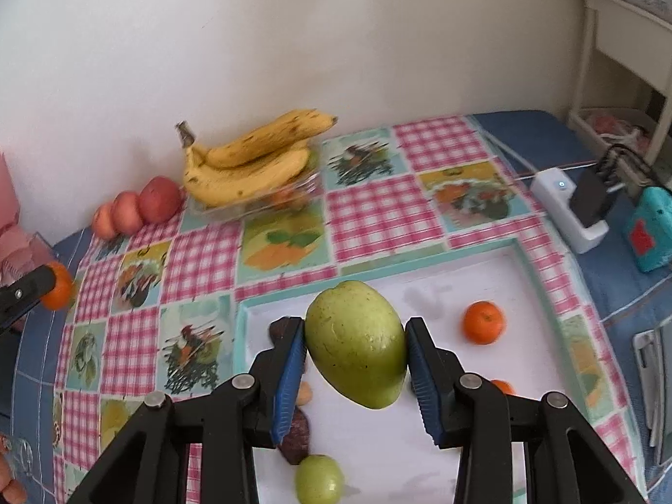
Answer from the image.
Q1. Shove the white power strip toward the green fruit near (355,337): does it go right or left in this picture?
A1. Left

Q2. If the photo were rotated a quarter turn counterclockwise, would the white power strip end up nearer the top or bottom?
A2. Top

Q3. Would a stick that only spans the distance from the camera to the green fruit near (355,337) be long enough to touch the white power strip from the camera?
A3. No

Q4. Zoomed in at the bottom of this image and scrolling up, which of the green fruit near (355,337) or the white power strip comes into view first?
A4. The green fruit

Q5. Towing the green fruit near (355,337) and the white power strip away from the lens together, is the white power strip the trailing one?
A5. No

